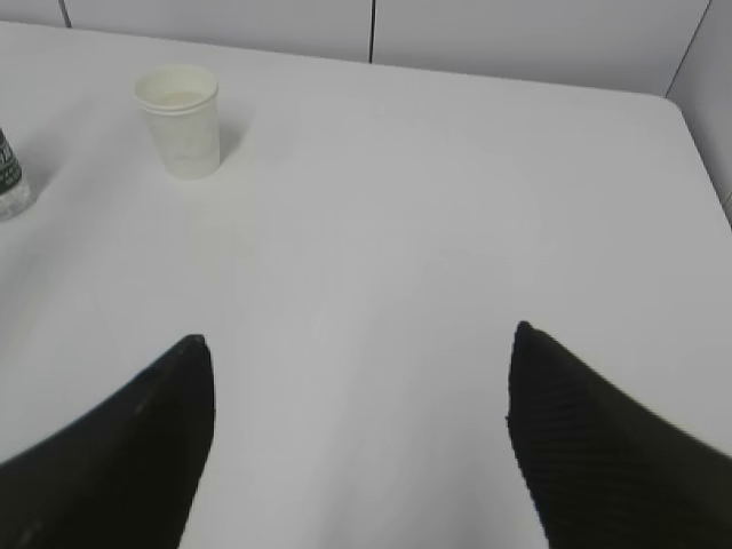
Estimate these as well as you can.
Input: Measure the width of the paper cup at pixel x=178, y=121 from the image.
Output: ~5.9 centimeters
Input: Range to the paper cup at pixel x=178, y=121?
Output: ~45.9 centimeters
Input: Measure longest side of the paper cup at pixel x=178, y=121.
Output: ~9.8 centimeters
